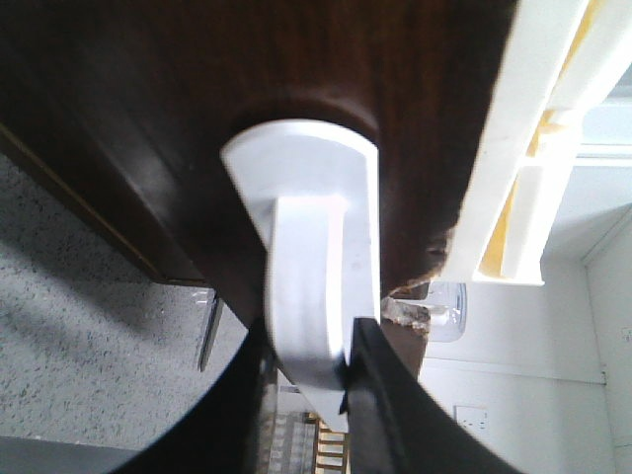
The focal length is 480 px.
How far away does the surface at <296, 278> sit from the point where this was shot? Tell me briefly.
Roughly 8.6 cm from the viewpoint.

Is it the surface at <301, 273> or the surface at <441, 231> that's closer to the camera? Tell me briefly.
Should be the surface at <301, 273>.

Please tell me whether the white curved plastic handle at <307, 247> or the surface at <66, 279> is farther from the camera. Tell me briefly.
The surface at <66, 279> is the farther one.

Out of the surface at <549, 138> and the surface at <254, 423>, which is closer in? Tell me briefly.
The surface at <254, 423> is in front.

depth of the surface at <60, 141>
Tell me briefly.
Maybe 22.5 cm.

